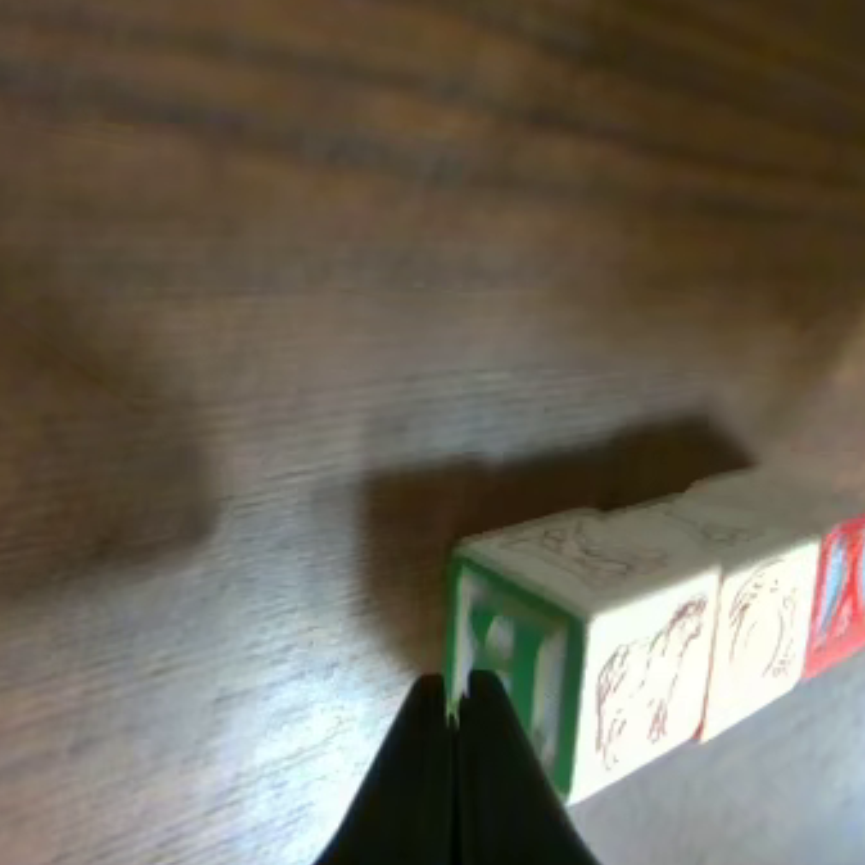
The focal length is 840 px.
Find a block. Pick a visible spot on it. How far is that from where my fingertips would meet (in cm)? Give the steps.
Where the fingertips would meet: at (455, 717), depth ~ 9.5 cm
Block: at (583, 591), depth ~ 11.7 cm
Forward = object depth - fingertip depth = 11.7 - 9.5 = 2.2 cm
Right of the fingertips ~ 1.8 cm
Down from the fingertips ~ -1.0 cm
Total distance = sqrt(forward**2 + right**2 + down**2) = sqrt(2.2**2 + 1.8**2 + (-1.0)**2) = 3.0 cm
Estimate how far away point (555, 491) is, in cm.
14.7
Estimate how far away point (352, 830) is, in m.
0.063
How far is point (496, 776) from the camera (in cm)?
7.0
